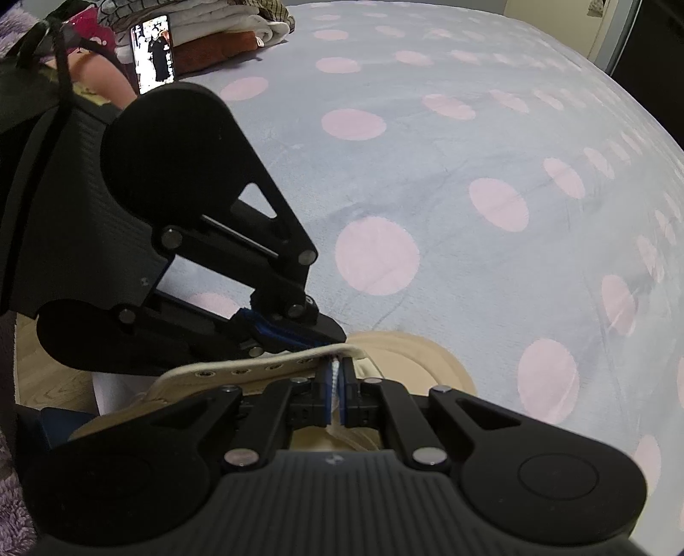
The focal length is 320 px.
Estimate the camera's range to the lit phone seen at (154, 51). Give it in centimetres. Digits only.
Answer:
32.7
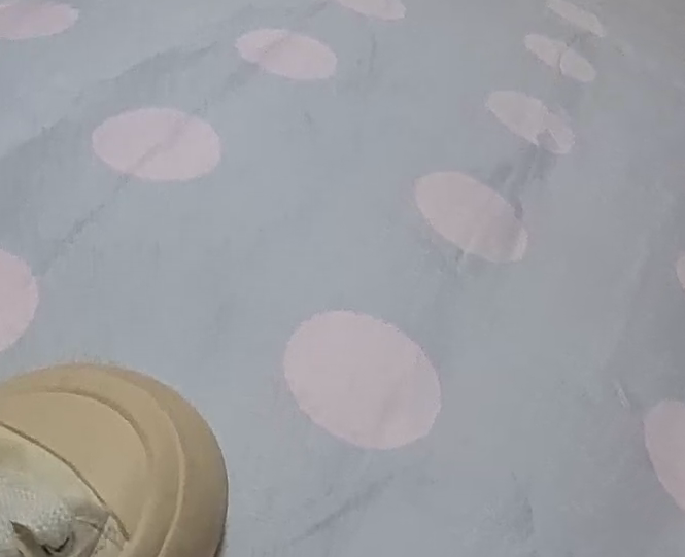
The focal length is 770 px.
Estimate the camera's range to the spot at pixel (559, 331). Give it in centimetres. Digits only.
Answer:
39.6
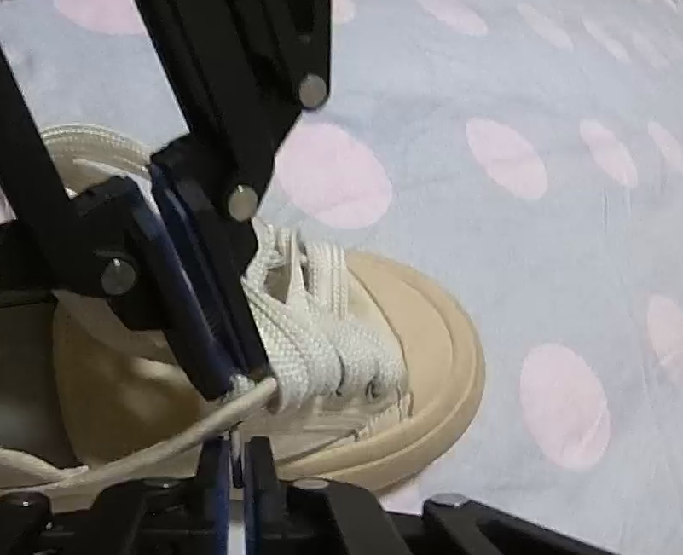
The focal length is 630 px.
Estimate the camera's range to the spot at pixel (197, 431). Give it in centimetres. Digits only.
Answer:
15.2
